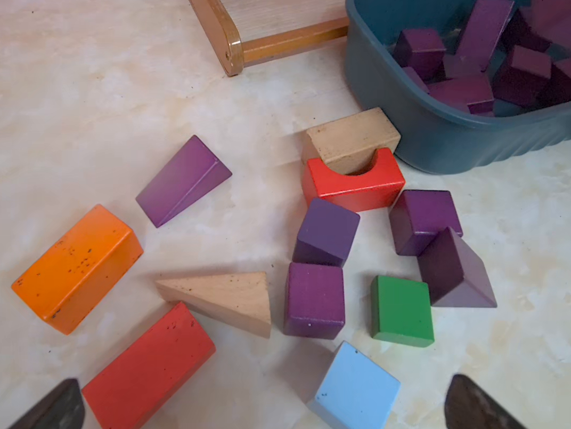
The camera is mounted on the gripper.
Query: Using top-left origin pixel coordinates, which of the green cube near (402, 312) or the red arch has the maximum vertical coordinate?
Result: the green cube
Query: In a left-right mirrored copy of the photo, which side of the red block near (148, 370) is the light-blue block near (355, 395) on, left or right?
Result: left
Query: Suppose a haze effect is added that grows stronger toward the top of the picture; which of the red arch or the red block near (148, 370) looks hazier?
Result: the red arch
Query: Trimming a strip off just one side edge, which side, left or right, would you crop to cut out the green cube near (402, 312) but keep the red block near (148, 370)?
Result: right
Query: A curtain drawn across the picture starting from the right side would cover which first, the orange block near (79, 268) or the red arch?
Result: the red arch
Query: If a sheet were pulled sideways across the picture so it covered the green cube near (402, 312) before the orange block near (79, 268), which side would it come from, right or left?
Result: right
